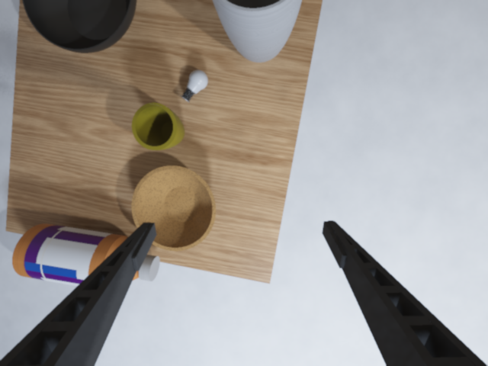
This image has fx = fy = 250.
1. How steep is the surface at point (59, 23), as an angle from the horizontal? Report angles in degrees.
37
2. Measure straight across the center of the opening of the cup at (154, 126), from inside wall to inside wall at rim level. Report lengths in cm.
4.3
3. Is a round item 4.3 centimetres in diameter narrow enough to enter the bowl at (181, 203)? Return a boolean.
True
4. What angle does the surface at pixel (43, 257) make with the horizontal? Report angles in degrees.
15
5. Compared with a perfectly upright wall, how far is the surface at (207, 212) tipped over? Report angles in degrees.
40
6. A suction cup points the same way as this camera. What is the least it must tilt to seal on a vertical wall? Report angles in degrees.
82
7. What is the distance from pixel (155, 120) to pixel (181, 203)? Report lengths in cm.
10.8
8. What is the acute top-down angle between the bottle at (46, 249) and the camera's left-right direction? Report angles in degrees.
7
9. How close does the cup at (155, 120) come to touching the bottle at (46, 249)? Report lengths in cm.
11.9
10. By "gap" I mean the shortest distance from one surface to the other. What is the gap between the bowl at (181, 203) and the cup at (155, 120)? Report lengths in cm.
1.9
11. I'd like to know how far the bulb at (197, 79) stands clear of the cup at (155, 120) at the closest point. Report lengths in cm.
2.2
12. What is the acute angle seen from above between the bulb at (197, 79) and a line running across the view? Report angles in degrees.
52
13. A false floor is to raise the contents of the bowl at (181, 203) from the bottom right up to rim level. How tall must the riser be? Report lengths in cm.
3.0
